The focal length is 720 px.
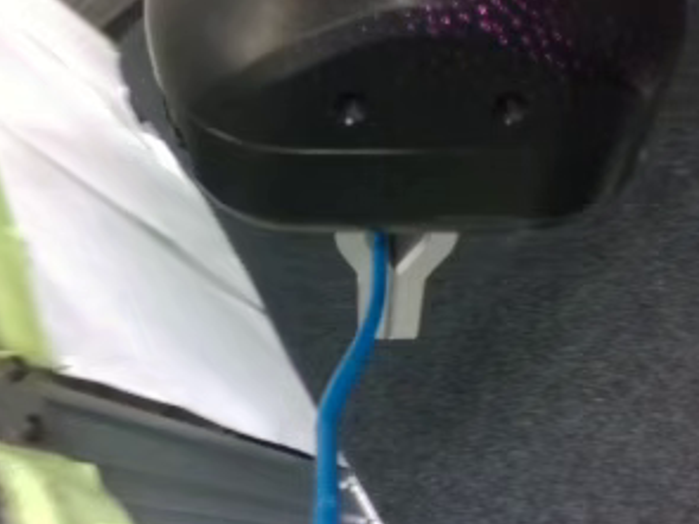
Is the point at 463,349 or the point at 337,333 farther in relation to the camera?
the point at 337,333

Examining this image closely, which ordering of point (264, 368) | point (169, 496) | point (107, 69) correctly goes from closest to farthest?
point (169, 496) < point (264, 368) < point (107, 69)

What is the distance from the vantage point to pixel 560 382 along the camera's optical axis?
0.506 meters

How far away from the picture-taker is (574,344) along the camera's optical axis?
1.675 ft

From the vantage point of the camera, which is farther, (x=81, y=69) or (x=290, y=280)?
(x=81, y=69)

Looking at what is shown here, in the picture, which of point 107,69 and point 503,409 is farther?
point 107,69

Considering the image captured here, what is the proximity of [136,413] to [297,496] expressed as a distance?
13.4 cm

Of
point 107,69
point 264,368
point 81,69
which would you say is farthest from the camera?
point 107,69

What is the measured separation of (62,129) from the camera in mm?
544

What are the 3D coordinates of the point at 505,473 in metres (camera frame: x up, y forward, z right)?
(-0.147, 0.502, 0.109)

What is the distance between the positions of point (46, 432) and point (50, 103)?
1.201 ft

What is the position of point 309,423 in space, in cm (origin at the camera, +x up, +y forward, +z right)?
(-12.0, 53.0, -3.0)

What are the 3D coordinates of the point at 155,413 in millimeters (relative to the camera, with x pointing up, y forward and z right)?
(-77, 364, -99)

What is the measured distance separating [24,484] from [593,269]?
406mm

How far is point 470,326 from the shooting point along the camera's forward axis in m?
0.557

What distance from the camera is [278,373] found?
21.91 inches

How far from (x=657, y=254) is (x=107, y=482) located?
1.270 ft

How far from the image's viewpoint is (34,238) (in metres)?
0.378

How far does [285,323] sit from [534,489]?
0.840 ft

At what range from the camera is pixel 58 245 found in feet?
1.296

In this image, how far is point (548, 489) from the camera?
486mm

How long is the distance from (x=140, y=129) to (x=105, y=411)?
544 millimetres

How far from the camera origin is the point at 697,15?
55.0 cm
